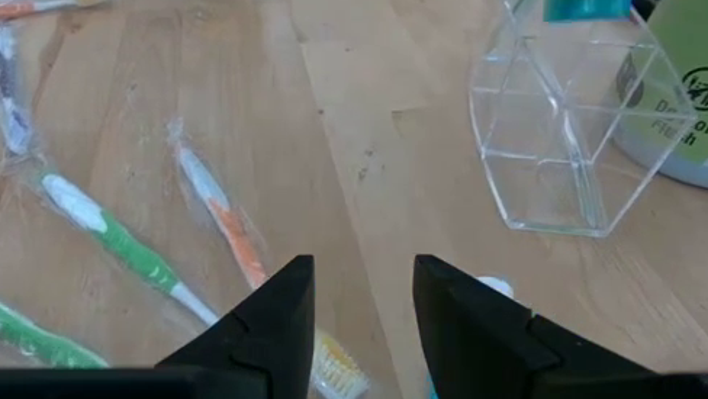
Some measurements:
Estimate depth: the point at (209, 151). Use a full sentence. The depth of the point at (209, 151) is 277 millimetres.
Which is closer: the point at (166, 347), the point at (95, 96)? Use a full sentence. Of the point at (95, 96) and the point at (166, 347), the one nearer the lens is the point at (166, 347).
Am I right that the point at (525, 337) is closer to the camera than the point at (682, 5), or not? yes
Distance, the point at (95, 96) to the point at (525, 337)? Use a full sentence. The real-world distance between the point at (95, 96) and the point at (525, 337) is approximately 325 millimetres.
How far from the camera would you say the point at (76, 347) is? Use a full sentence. The point at (76, 347) sits 183 millimetres from the camera.
